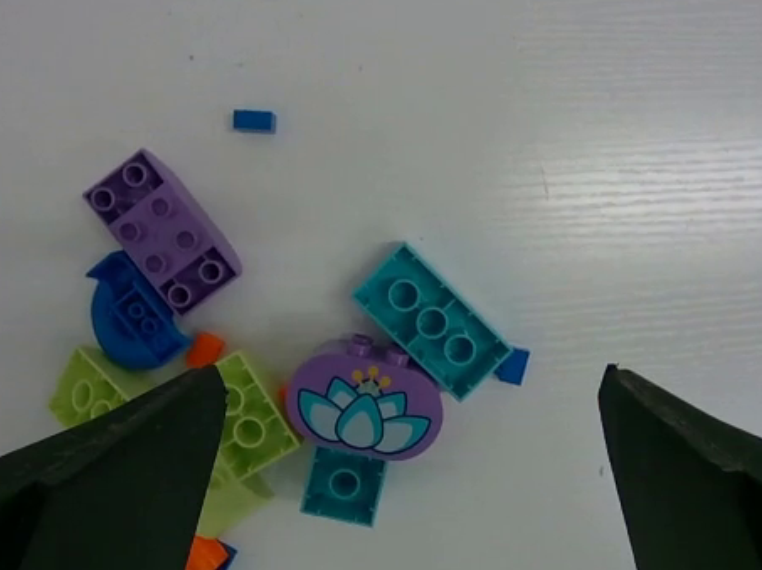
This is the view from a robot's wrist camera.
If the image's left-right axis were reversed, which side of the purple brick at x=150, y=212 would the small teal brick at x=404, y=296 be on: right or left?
left
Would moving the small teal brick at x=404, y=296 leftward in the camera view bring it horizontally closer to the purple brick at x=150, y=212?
yes
